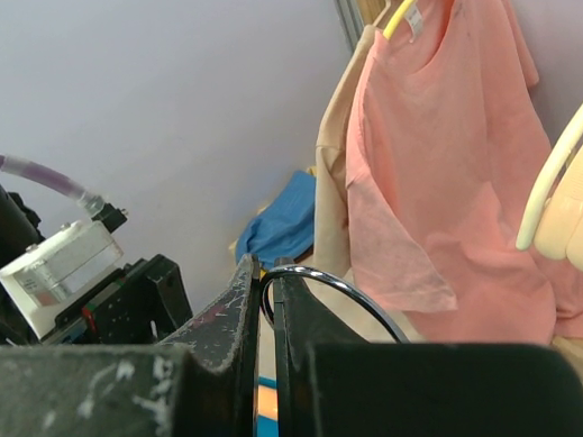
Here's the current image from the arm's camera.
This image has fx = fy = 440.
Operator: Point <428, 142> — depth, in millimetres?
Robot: about 568 mm
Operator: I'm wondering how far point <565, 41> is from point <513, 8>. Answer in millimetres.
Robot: about 92 mm
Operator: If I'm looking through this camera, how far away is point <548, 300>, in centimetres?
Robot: about 62.0 cm
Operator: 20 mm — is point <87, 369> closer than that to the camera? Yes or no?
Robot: no
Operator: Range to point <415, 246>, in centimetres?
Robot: about 46.2 cm
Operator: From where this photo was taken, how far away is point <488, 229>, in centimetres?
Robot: about 67.6 cm
